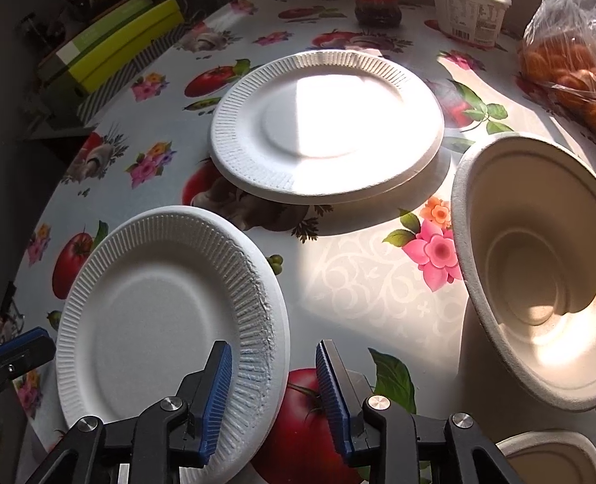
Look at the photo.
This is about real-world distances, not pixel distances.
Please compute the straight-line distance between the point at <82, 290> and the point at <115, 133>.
approximately 23.5 cm
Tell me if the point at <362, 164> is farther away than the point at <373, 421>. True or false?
true
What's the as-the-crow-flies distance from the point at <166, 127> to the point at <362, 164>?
approximately 20.8 cm
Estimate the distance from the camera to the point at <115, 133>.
approximately 29.2 cm
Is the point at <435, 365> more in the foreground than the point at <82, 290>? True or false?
true
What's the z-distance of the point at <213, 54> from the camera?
approximately 34.1 cm
